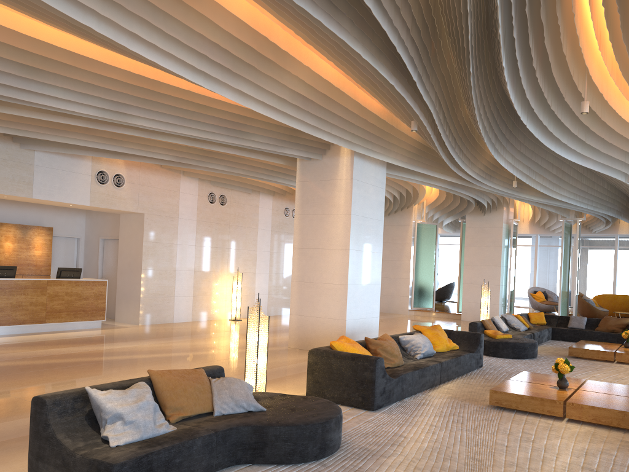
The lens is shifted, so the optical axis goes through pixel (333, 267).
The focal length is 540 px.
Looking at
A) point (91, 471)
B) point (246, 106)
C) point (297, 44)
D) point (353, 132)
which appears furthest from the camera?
point (353, 132)

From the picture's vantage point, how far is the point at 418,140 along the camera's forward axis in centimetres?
992

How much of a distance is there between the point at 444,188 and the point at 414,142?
3190 millimetres

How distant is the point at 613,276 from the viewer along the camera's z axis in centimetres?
2258

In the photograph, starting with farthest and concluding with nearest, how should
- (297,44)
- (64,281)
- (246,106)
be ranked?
(64,281), (246,106), (297,44)

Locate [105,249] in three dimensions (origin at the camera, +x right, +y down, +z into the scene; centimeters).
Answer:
(-582, -45, 1390)

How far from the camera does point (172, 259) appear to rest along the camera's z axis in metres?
13.4

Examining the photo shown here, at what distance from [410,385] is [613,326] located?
29.1 feet

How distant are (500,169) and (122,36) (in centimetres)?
878

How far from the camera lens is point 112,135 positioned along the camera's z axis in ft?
32.0

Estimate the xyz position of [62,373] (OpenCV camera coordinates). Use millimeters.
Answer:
(-3509, 1370, 7053)

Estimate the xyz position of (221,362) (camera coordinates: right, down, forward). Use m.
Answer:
(-1.72, 1.46, 8.39)

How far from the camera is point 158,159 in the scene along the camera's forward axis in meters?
11.2

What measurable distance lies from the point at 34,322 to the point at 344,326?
610 centimetres

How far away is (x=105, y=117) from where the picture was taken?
771cm

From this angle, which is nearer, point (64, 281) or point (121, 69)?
point (121, 69)

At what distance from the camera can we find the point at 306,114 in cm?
773

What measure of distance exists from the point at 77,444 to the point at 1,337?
7.78 m

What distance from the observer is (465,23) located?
494 centimetres

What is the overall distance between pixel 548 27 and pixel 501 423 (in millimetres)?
3960

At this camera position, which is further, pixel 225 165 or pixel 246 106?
pixel 225 165

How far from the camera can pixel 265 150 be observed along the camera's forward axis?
9480 millimetres

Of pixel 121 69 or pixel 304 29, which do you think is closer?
pixel 304 29
